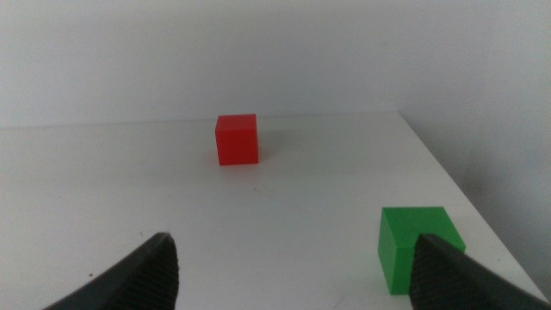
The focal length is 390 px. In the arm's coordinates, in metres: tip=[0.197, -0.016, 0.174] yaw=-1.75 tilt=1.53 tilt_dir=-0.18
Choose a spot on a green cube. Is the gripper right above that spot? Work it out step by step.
Green cube: pixel (408, 222)
Spot straight below the gripper: below the picture
Gap right in the picture: about 0.093 m
Gap up in the picture: about 0.168 m
Picture right, in the arm's axes = (cos(yaw), sin(yaw)) = (cos(-1.75), sin(-1.75)) = (-0.178, -0.984)
Picture up, in the arm's axes = (-sin(yaw), cos(yaw)) = (0.984, -0.178)
Move = gap right * picture right + gap up * picture up = 0.093 * (-0.178, -0.984) + 0.168 * (0.984, -0.178) = (0.149, -0.121) m
Goal = tip + move = (0.197, -0.016) + (0.149, -0.121) = (0.346, -0.137) m
Distance to move = sqrt(0.149^2 + (-0.121)^2) = 0.192 m
Lined up (within 0.02 m)? 0.192 >= 0.02, so no
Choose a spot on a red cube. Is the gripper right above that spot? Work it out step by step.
Red cube: pixel (236, 126)
Spot straight below the gripper: below the picture
Gap right in the picture: about -0.062 m
Gap up in the picture: about 0.376 m
Picture right, in the arm's axes = (cos(yaw), sin(yaw)) = (cos(-1.75), sin(-1.75)) = (-0.178, -0.984)
Picture up, in the arm's axes = (-sin(yaw), cos(yaw)) = (0.984, -0.178)
Move = gap right * picture right + gap up * picture up = -0.062 * (-0.178, -0.984) + 0.376 * (0.984, -0.178) = (0.381, -0.006) m
Goal = tip + move = (0.197, -0.016) + (0.381, -0.006) = (0.578, -0.022) m
Distance to move = sqrt(0.381^2 + (-0.006)^2) = 0.381 m
Lined up (within 0.02 m)? 0.381 >= 0.02, so no
